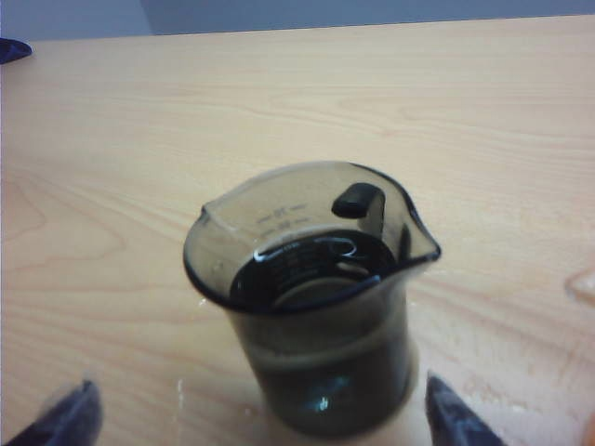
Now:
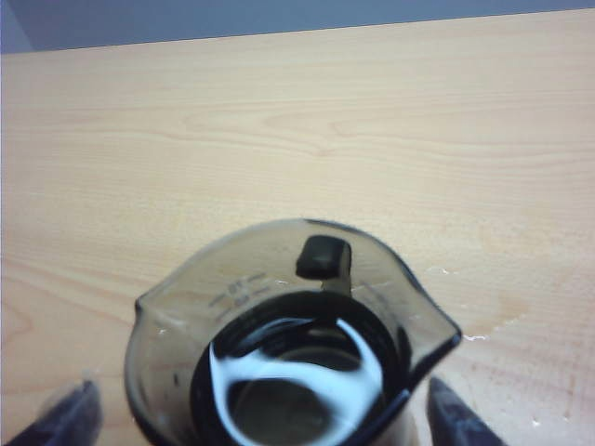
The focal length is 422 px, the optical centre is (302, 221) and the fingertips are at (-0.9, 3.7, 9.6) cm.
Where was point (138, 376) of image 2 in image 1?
[194, 252]
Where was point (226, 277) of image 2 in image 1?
[274, 203]
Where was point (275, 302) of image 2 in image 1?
[314, 232]
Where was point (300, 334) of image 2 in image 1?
[330, 265]
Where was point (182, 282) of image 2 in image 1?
[239, 199]
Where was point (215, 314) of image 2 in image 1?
[261, 231]
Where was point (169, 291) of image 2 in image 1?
[228, 204]
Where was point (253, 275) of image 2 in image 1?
[296, 205]
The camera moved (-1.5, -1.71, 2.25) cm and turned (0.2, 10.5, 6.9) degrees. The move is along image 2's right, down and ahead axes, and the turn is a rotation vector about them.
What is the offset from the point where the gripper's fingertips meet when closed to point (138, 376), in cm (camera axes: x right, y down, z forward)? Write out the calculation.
Match in image 1: (194, 252)
Lens distortion: small
With the camera's turn undone = (194, 252) rotated by (-0.2, -10.5, -6.9) degrees = (112, 274)
Parallax in y = 274 - 376 = -102 px
Pixels from centre = 274 - 221 = 53 px
Depth = (focal length × move down - pixels from centre × move ahead) / parallax = (422 × (-1.71) - 53 × 2.25) / (-102) = (-721.62 - 119.25) / (-102) = -840.87 / (-102) = 8.2 cm
Right of the camera = (x - centre x) × depth / focal length = (138 - 302) × 8.2 / 422 = -3.2 cm
Down from the camera = (y - centre y) × depth / focal length = (376 - 221) × 8.2 / 422 = 3.0 cm
Offset = (right, down, depth) - fingertips = (-3.2, 3.0, 8.2) - (-0.9, 3.7, 9.6) = (-2.3, -0.7, -1.4) cm
Would the fingertips close on that exact spot? maybe
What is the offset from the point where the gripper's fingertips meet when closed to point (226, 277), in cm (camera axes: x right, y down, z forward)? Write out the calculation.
Match in image 1: (274, 203)
Lens distortion: small
With the camera's turn undone = (274, 203) rotated by (-0.2, -10.5, -6.9) degrees = (193, 212)
Parallax in y = 212 - 277 = -65 px
Pixels from centre = 212 - 221 = -9 px
Depth = (focal length × move down - pixels from centre × move ahead) / parallax = (422 × (-1.71) - (-9) × 2.25) / (-65) = (-721.62 - (-20.25)) / (-65) = -701.37 / (-65) = 10.8 cm
Right of the camera = (x - centre x) × depth / focal length = (226 - 302) × 10.8 / 422 = -1.9 cm
Down from the camera = (y - centre y) × depth / focal length = (277 - 221) × 10.8 / 422 = 1.4 cm
Offset = (right, down, depth) - fingertips = (-1.9, 1.4, 10.8) - (-0.9, 3.7, 9.6) = (-1.0, -2.3, 1.2) cm
Would the fingertips close on that exact spot? no
